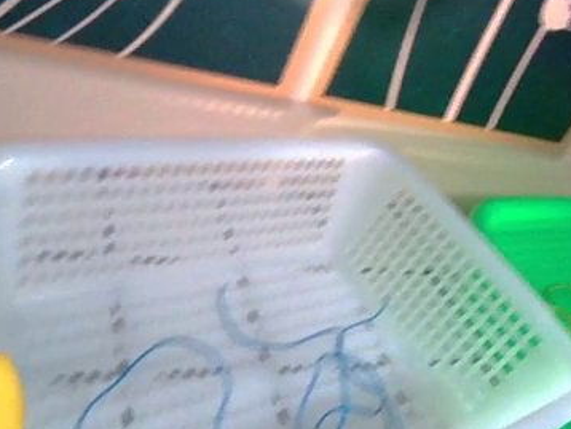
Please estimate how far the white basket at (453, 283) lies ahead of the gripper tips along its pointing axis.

Approx. 322 millimeters.

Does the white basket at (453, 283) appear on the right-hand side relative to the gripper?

Yes.

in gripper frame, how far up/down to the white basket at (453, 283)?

Down by 228 millimeters.

